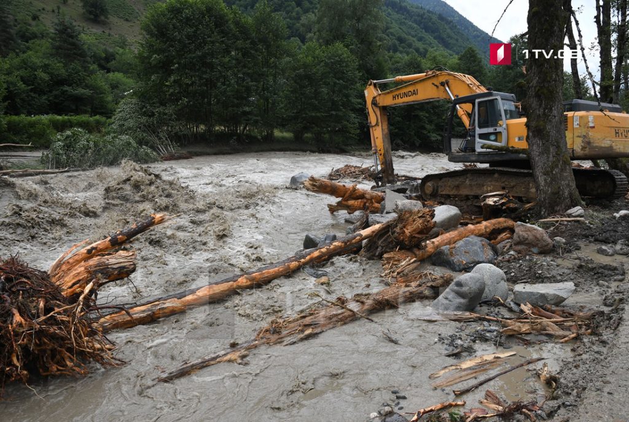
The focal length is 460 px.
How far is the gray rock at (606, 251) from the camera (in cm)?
664.5
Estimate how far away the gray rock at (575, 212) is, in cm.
810.9
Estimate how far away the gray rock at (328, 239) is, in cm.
780.5
